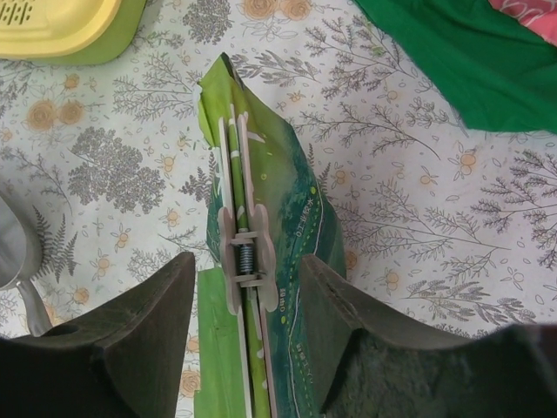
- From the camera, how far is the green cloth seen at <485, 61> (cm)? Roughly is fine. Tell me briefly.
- Somewhere near 36 cm.
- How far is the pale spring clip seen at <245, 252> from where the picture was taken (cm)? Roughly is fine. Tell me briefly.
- 18 cm.
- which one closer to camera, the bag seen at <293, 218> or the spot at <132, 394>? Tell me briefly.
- Closer: the spot at <132, 394>
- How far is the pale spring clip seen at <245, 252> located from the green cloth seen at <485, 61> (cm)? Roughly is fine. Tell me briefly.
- I get 31 cm.
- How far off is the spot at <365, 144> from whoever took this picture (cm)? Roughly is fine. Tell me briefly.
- Depth: 38 cm.
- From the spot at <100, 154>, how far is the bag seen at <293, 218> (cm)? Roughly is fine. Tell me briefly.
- About 28 cm, straight-line.
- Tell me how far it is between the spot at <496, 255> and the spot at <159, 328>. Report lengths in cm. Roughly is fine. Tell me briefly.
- roughly 34 cm
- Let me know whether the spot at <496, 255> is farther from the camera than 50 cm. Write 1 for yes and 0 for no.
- 0
